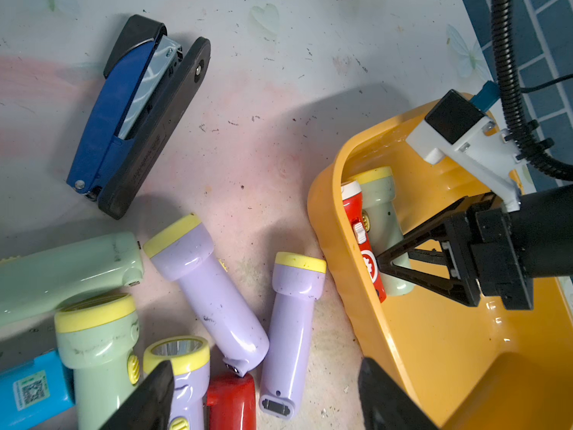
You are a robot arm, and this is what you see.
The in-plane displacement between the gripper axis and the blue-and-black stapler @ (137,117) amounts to 4 inches left and 2 inches up.
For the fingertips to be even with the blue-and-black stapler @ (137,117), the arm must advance 6 inches.
